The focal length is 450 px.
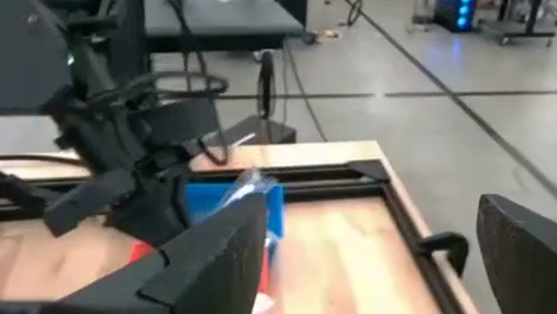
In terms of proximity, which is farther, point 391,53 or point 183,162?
point 391,53

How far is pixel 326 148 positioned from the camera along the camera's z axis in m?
0.83

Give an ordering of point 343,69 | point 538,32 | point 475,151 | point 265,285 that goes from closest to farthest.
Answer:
point 265,285, point 475,151, point 343,69, point 538,32

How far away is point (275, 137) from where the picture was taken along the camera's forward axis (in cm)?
186.2

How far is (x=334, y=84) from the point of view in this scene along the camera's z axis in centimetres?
326.5

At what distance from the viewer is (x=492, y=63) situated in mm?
3746

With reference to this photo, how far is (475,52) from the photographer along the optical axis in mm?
3982

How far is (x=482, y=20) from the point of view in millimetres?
4453

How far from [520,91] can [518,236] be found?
12.100ft

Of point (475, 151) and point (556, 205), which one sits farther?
point (475, 151)

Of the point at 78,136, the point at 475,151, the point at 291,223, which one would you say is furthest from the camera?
the point at 475,151

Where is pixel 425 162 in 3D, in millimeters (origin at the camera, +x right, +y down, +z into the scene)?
(803, 30, 2406)

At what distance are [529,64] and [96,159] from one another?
166.53 inches

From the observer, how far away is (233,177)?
2.420 feet

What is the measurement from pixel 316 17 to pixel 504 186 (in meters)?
3.08

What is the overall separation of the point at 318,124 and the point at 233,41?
1739 mm

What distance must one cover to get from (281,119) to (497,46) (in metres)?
2.65

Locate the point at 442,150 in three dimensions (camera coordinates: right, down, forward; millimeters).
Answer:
(944, -40, 2526)

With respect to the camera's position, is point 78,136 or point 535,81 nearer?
point 78,136

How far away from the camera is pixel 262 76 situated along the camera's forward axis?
4.961 ft

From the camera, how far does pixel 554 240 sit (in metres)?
0.07

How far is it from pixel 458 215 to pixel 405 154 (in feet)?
1.80

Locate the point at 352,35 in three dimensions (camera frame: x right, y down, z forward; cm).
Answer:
(72.4, -117.2, 428.1)
